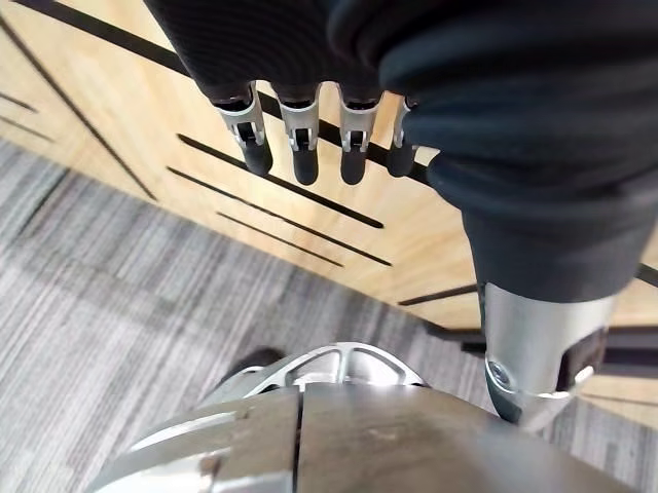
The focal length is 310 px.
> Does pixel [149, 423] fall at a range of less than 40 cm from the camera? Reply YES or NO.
NO
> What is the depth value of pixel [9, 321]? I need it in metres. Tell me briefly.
The estimated depth of pixel [9, 321] from the camera is 0.497 m.
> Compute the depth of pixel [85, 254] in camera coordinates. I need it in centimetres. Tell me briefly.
Along the camera's viewing axis, pixel [85, 254] is 54.5 cm out.
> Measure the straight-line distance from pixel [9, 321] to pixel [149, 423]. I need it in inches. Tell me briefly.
The 3D distance between pixel [9, 321] and pixel [149, 423] comes to 11.1 in.
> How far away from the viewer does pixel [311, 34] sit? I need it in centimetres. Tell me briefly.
From the lens, pixel [311, 34] is about 6.0 cm away.
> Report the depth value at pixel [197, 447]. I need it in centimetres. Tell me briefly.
The estimated depth of pixel [197, 447] from the camera is 10.2 cm.
